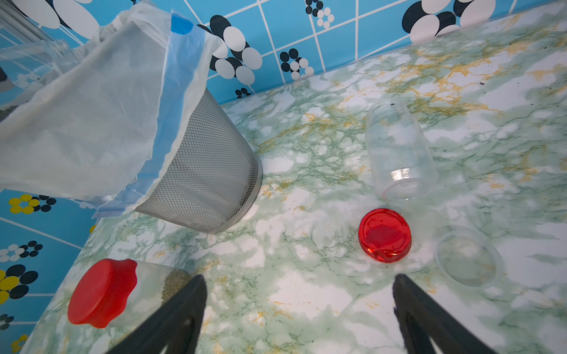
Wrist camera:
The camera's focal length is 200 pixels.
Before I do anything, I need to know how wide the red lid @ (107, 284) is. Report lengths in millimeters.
67 millimeters

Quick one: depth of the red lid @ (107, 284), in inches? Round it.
9 inches

